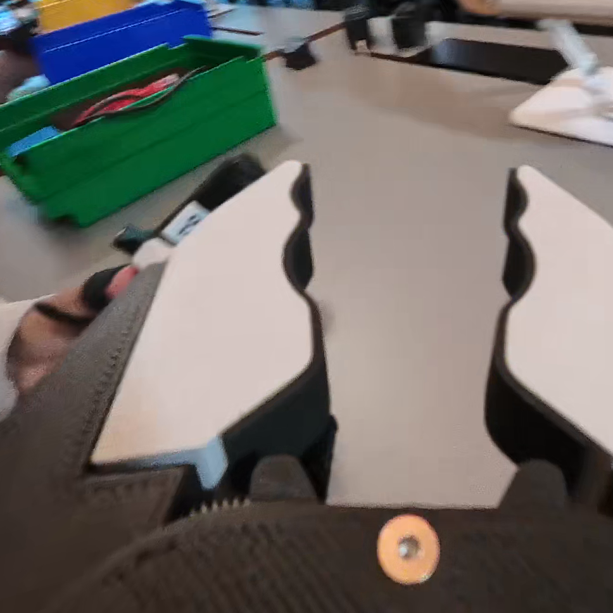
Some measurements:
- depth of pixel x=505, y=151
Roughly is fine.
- Roughly 46 cm
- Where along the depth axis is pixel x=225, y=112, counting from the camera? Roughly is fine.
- Roughly 61 cm
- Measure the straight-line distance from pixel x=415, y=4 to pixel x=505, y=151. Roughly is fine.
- Roughly 41 cm
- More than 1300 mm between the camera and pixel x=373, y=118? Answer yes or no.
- No
